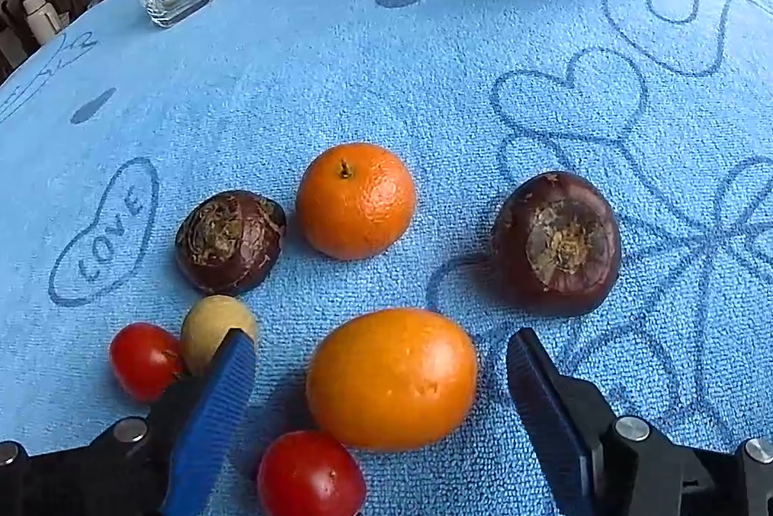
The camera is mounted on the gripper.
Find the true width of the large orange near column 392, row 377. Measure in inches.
1.6 in
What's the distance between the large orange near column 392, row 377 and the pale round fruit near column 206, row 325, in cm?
6.2 cm
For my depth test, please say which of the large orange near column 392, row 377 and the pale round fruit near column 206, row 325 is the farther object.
the pale round fruit
